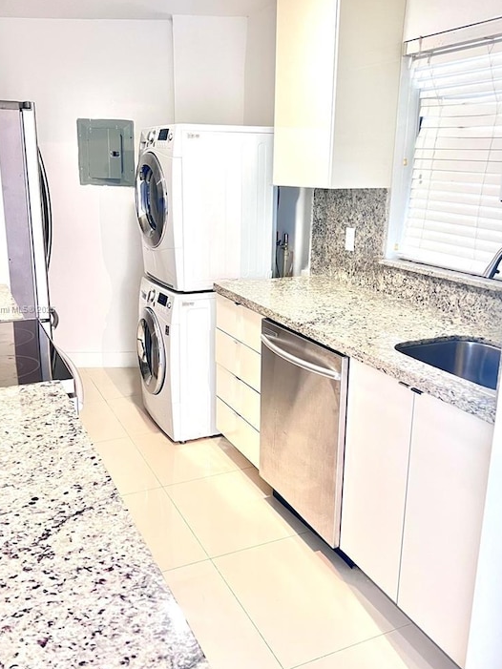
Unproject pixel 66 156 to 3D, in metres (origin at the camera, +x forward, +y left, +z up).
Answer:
(3.97, 1.33, 1.27)

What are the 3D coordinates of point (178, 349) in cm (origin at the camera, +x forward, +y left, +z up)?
(302, 39, -8)

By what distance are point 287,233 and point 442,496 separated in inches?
76.5

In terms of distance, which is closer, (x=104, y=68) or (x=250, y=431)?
(x=250, y=431)

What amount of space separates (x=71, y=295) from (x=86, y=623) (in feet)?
12.2

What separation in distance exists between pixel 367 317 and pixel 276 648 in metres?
1.23

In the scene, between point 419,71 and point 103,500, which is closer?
point 103,500

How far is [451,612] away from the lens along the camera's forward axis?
1.67m

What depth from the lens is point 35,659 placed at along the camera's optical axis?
0.65 metres

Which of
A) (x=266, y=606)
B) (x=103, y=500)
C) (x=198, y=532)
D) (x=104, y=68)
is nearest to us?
(x=103, y=500)

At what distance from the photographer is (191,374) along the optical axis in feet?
10.1

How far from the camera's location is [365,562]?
6.70 ft

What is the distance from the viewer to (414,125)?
99.9 inches

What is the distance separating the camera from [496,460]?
4.56 feet

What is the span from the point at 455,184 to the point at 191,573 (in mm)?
1901

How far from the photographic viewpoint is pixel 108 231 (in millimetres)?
4157

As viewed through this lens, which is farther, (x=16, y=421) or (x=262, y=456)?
(x=262, y=456)

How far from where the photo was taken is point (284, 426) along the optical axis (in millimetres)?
2405

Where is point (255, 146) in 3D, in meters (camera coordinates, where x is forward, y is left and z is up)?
(2.94, -0.02, 0.99)

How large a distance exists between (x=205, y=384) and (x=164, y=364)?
253mm

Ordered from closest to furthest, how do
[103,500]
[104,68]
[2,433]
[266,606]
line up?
1. [103,500]
2. [2,433]
3. [266,606]
4. [104,68]

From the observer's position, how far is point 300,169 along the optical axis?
105 inches

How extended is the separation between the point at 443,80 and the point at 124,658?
243 centimetres
